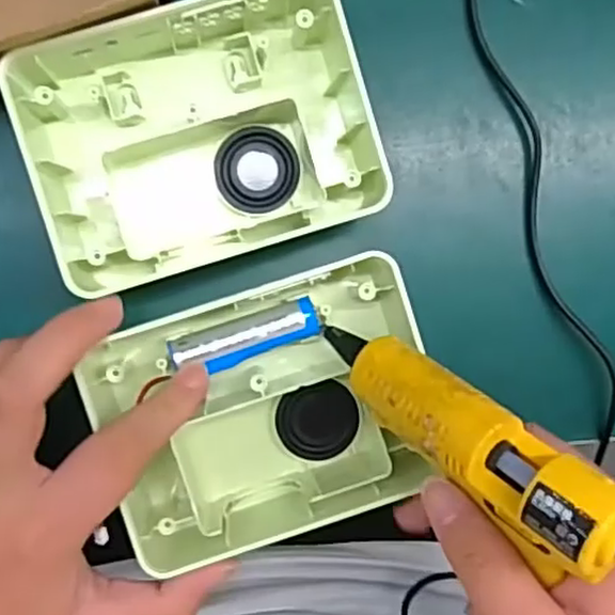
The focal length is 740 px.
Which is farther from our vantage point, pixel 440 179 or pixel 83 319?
pixel 440 179

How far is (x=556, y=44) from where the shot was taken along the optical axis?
0.36 metres

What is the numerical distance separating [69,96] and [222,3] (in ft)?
0.29

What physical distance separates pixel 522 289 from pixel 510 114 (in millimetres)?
85

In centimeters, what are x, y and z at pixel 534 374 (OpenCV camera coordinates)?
(11.3, 3.3, 37.5)

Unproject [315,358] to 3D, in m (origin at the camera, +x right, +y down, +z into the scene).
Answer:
(0.004, 0.024, 0.355)

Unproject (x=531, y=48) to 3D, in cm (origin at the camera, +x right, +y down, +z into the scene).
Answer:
(10.7, -12.4, 35.7)

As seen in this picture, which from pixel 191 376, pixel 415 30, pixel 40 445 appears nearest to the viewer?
pixel 40 445

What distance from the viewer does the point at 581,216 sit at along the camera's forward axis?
14.46 inches

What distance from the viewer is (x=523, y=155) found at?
36.2 centimetres

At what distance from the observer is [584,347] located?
36.6 centimetres

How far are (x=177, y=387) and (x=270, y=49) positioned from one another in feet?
0.53

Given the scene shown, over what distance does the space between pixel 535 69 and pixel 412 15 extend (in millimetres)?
64

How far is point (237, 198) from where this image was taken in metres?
0.34

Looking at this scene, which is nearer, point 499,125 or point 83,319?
point 83,319

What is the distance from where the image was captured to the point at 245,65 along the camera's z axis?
337 millimetres

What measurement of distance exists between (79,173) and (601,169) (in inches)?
9.89

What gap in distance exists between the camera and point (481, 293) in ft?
1.22

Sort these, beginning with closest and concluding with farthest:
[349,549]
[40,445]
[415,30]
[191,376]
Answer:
[40,445]
[191,376]
[415,30]
[349,549]

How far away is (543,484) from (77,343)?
0.575ft

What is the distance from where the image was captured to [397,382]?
285 mm

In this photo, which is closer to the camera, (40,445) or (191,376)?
(40,445)

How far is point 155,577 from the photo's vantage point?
1.006ft
